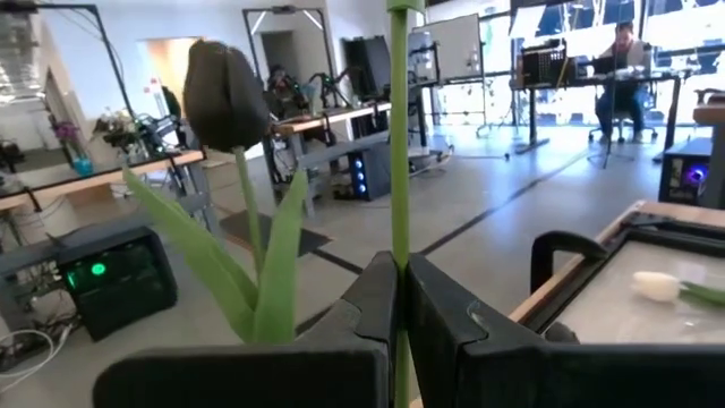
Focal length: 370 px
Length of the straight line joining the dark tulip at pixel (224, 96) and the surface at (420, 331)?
0.13 metres
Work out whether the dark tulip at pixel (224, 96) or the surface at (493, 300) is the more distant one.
The surface at (493, 300), by depth.
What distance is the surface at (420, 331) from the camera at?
0.08 metres.
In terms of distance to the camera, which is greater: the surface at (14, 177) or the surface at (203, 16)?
The surface at (203, 16) is the more distant one.
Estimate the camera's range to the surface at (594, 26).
About 3.67 metres from the camera.
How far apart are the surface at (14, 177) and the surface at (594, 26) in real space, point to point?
Around 4.93 metres.
